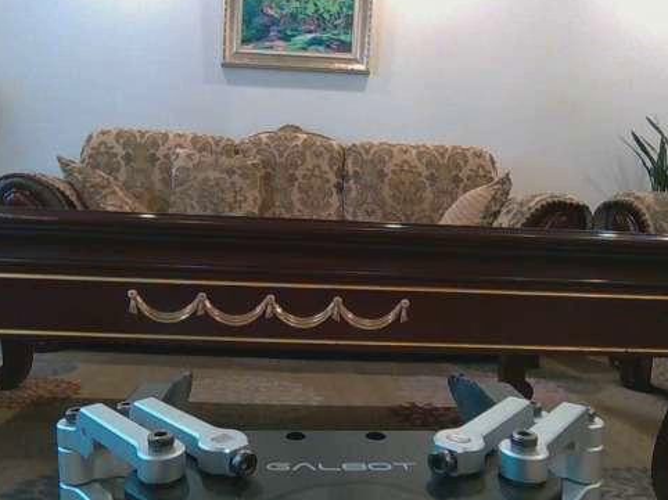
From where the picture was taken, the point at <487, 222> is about 2.29 m away.
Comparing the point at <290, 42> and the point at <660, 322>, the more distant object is the point at <290, 42>.
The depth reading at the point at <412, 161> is 2.70 m.
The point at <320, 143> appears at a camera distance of 2.72 m.
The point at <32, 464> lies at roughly 1.04 m from the camera.
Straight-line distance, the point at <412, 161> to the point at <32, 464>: 2.12 m.
